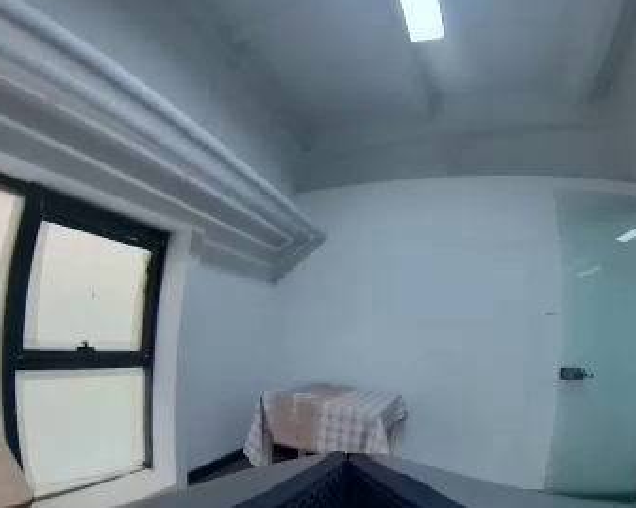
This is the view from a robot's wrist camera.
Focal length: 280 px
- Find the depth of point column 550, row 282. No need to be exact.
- 1.7 metres
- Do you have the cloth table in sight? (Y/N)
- Y
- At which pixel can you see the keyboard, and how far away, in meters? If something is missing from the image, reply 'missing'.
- missing
